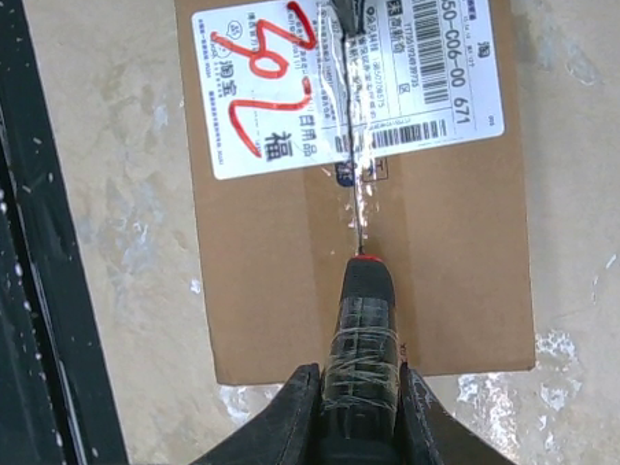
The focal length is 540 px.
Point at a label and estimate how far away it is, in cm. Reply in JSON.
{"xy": [423, 65], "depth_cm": 23.2}
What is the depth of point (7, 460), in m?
0.353
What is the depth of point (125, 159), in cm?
34.1
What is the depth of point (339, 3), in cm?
22.7
